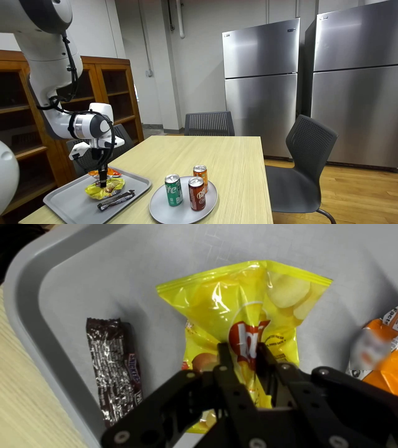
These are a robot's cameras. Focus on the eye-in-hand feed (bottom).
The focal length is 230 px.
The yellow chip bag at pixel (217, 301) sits 15.3 centimeters from the camera.
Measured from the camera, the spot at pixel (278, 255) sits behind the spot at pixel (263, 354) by 5.4 centimeters.
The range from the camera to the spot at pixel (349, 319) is 20.7 centimeters.
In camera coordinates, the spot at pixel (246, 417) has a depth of 8.1 centimeters.
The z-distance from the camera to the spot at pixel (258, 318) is 15.5 centimeters.
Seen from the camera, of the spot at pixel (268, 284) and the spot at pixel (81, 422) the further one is the spot at pixel (81, 422).
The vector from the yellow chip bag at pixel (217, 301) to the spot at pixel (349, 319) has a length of 13.6 centimeters.
